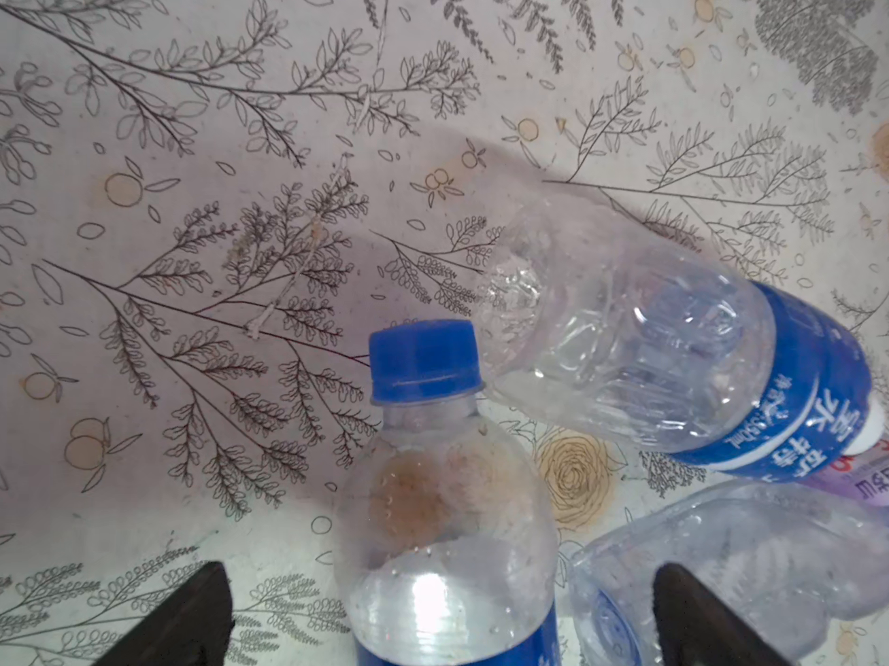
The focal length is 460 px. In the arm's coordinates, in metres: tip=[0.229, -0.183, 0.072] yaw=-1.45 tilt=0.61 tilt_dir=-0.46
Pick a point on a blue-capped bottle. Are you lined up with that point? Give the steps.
Blue-capped bottle: at (447, 536)
Spot straight below the gripper: (435, 562)
Error right in the picture ~ 0.004 m
Error up in the picture ~ 0.005 m
Picture right, in the arm's axes = (cos(yaw), sin(yaw)) = (cos(-1.45), sin(-1.45)) = (0.121, -0.993)
Picture up, in the arm's axes = (-sin(yaw), cos(yaw)) = (0.993, 0.121)
Move = error right * picture right + error up * picture up = 0.004 * (0.121, -0.993) + 0.005 * (0.993, 0.121) = (0.005, -0.003) m
New position = tip + move = (0.229, -0.183) + (0.005, -0.003) = (0.234, -0.186) m
Length of the move = sqrt(0.005**2 + (-0.003)**2) = 0.006 m
Lined up (within 0.02 m)? 0.006 < 0.02, so yes
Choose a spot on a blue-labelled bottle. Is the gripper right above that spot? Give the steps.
Blue-labelled bottle: at (694, 359)
Spot straight below the gripper: (435, 562)
Error right in the picture ~ 0.079 m
Error up in the picture ~ 0.041 m
Picture right, in the arm's axes = (cos(yaw), sin(yaw)) = (cos(-1.45), sin(-1.45)) = (0.121, -0.993)
Picture up, in the arm's axes = (-sin(yaw), cos(yaw)) = (0.993, 0.121)
Move = error right * picture right + error up * picture up = 0.079 * (0.121, -0.993) + 0.041 * (0.993, 0.121) = (0.050, -0.073) m
New position = tip + move = (0.229, -0.183) + (0.050, -0.073) = (0.279, -0.256) m
Length of the move = sqrt(0.050**2 + (-0.073)**2) = 0.088 m
Lined up (within 0.02 m)? 0.088 >= 0.02, so no
